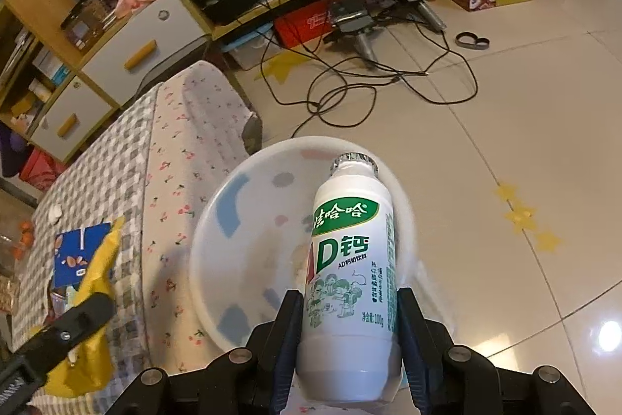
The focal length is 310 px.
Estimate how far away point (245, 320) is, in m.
0.248
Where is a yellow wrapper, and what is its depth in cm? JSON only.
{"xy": [93, 282], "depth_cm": 13.0}
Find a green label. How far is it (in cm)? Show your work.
Position in the image: (341, 213)
Opposite edges: (313, 220), (377, 203)
Span in pixels = sqrt((377 - 313)**2 + (220 - 203)**2) = 66 px
Real span ~ 2.7 cm
Distance from the camera = focal length * real span / span in pixels = 310 * 2.7 / 66 = 12.7 cm
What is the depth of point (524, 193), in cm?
48.0
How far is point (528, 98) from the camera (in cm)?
54.7
